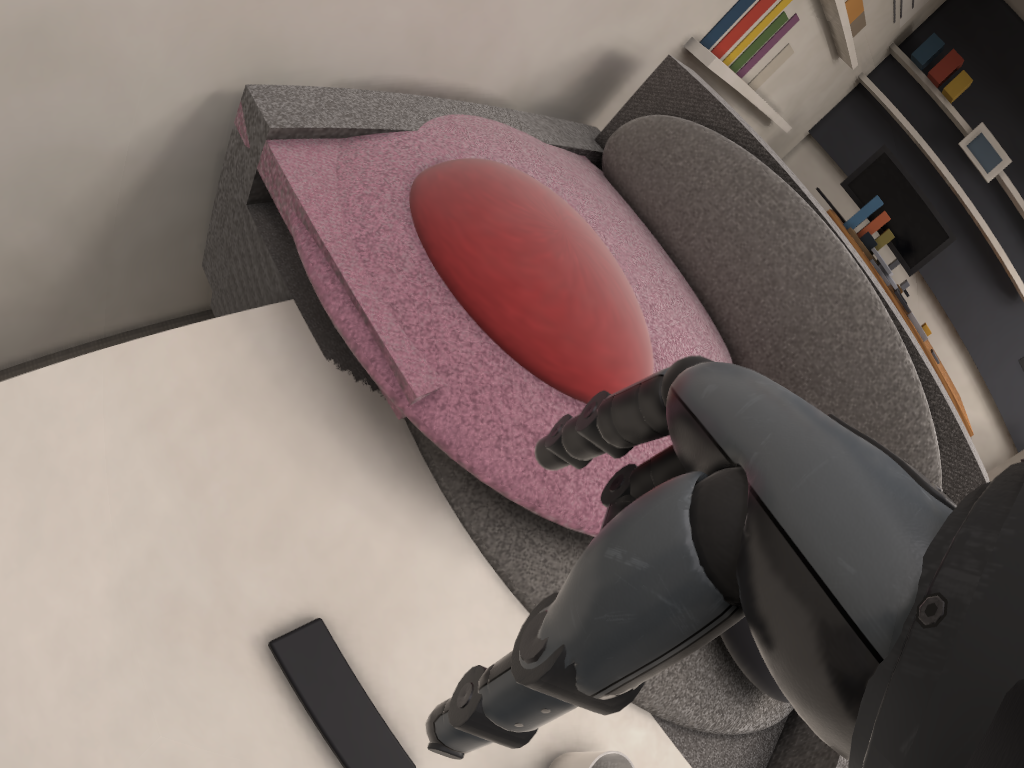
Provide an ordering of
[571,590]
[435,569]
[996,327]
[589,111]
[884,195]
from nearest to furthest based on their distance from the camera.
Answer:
[571,590] → [435,569] → [589,111] → [884,195] → [996,327]

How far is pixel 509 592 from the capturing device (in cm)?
59.0

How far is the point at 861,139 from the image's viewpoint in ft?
8.133

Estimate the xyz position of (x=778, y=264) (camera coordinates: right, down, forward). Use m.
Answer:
(0.528, -0.237, 0.921)

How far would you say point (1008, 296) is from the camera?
2.114 metres

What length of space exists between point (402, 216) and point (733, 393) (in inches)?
23.87

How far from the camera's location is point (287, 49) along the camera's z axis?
637mm

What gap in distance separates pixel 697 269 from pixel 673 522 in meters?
1.046

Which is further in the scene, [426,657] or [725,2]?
[725,2]

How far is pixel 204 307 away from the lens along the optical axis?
105.0cm

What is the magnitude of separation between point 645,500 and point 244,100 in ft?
2.607

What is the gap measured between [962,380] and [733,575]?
377.1 centimetres

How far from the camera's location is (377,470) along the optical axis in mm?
583

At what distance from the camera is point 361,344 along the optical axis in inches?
21.11

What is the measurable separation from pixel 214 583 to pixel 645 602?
476 mm

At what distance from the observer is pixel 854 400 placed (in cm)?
88.5

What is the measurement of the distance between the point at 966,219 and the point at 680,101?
8.630ft

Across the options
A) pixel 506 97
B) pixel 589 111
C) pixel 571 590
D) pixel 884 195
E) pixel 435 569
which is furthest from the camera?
pixel 884 195

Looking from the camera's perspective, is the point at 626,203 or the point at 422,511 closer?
the point at 422,511

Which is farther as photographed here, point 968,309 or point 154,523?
point 968,309

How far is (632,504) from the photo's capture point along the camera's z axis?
0.094 meters

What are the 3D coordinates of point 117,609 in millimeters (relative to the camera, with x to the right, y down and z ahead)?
(-356, 203, 344)

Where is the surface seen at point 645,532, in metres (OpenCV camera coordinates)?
(0.023, 0.025, 0.085)
